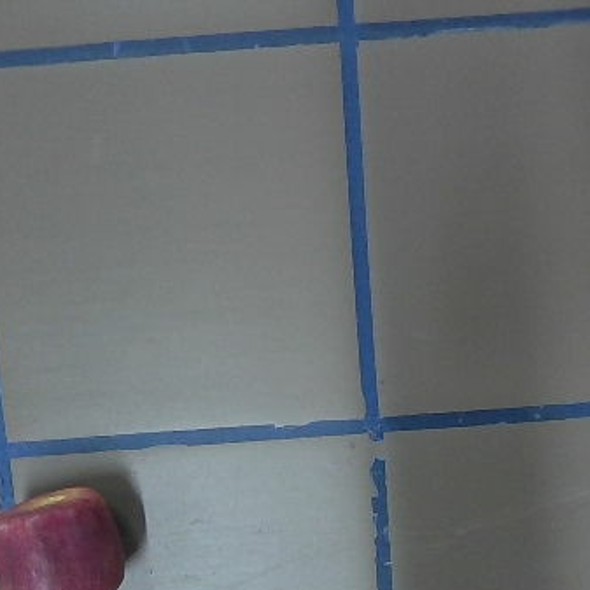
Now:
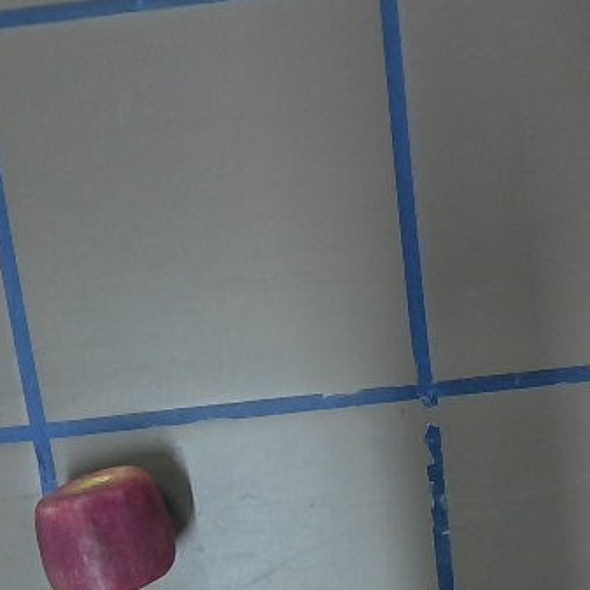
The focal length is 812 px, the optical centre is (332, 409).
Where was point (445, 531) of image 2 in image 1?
[387, 562]
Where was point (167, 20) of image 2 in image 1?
[139, 68]
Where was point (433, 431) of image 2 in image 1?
[378, 464]
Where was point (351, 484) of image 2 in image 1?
[298, 512]
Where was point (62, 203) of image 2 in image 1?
[32, 234]
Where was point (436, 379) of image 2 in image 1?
[383, 414]
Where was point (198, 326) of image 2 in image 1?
[157, 356]
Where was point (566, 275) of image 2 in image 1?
[508, 321]
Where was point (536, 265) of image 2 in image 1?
[480, 310]
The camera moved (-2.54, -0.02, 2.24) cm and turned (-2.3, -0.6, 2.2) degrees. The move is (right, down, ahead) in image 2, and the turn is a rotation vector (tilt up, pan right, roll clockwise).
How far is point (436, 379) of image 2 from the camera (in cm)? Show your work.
In image 1: (383, 414)
Lens distortion: small
Corrected for the turn = (383, 414) rotated by (2.3, 0.6, -2.2) degrees = (391, 379)
Parallax in x = 391 − 436 = -45 px
Pixels from centre = 391 − 332 = 59 px
Depth = (focal length × move right − pixels from centre × move ahead) / parallax = (812 × (-2.54) − 59 × 2.24) / (-45) = (-2062.48 − 132.16) / (-45) = -2194.64 / (-45) = 48.8 cm
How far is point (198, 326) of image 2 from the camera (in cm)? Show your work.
In image 1: (157, 356)
Lens distortion: small
Corrected for the turn = (157, 356) rotated by (2.3, 0.6, -2.2) degrees = (163, 330)
Parallax in x = 163 − 198 = -35 px
Pixels from centre = 163 − 332 = -169 px
Depth = (focal length × move right − pixels from centre × move ahead) / parallax = (812 × (-2.54) − (-169) × 2.24) / (-35) = (-2062.48 − (-378.56)) / (-35) = -1683.92 / (-35) = 48.1 cm
